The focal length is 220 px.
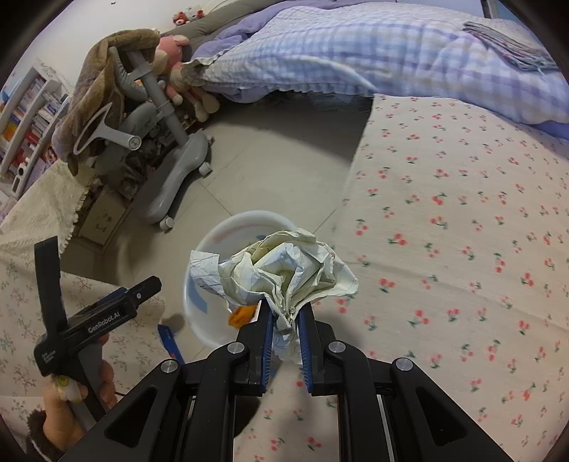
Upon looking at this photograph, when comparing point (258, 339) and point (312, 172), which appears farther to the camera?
point (312, 172)

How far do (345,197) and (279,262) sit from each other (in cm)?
15.5

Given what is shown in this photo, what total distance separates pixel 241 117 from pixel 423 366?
1.364m

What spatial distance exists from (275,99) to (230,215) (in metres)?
0.752

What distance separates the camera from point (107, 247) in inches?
49.16

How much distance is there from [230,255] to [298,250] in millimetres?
244

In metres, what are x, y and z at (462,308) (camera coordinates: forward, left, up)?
(0.134, -0.145, -0.048)

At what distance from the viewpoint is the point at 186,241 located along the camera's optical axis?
0.822 meters

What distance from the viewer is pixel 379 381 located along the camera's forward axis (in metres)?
0.061

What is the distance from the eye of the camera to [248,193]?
0.778 m

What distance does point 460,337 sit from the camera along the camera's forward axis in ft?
0.413

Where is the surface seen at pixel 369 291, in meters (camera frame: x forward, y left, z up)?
(0.182, -0.073, -0.036)

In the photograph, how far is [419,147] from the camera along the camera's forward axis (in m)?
0.214

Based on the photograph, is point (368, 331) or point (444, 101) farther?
point (444, 101)

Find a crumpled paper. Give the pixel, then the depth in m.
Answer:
(281,270), 0.124 m

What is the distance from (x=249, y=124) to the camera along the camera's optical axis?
102.4cm

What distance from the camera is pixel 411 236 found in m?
0.181

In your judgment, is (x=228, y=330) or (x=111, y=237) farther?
(x=111, y=237)
